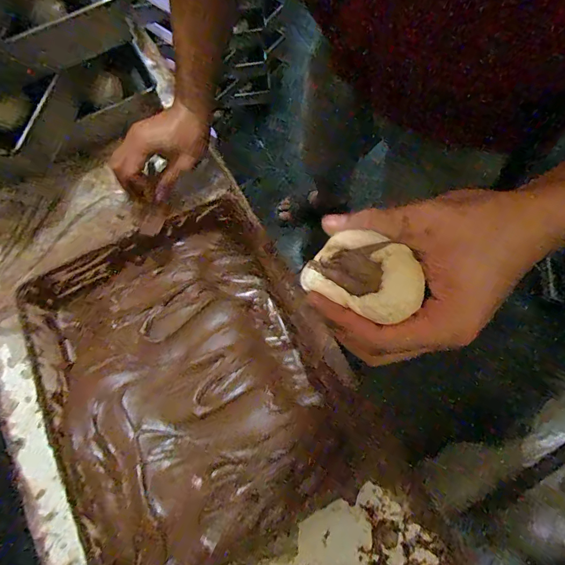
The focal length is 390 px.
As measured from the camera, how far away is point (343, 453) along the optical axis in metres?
0.445

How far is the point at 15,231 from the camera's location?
1.833 feet

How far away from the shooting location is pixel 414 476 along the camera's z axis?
438 mm

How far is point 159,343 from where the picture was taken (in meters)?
0.466

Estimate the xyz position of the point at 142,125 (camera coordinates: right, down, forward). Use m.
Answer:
(-0.164, -0.184, 0.464)

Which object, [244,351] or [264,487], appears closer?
[264,487]

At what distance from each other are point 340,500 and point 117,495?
9.16 inches

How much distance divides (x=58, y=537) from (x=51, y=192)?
1.447 ft

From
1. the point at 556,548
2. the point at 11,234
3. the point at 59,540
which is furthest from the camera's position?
the point at 11,234

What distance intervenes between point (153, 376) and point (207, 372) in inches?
2.43

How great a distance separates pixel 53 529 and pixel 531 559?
49.2 centimetres

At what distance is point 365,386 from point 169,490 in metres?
0.242

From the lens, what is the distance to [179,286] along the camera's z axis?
49.1 centimetres

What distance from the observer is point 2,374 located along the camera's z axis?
1.621 ft

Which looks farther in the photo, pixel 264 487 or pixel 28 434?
pixel 28 434

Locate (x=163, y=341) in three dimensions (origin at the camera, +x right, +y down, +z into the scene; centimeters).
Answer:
(-14.1, 7.0, 46.7)

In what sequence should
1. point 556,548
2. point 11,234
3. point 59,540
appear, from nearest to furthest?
point 556,548 → point 59,540 → point 11,234

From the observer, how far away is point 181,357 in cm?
46.0

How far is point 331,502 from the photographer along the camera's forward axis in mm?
427

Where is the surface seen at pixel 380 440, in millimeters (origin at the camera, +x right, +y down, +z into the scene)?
(114, 184, 453)

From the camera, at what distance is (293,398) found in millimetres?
459

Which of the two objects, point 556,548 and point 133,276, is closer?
point 556,548

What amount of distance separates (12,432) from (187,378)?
21.9 cm
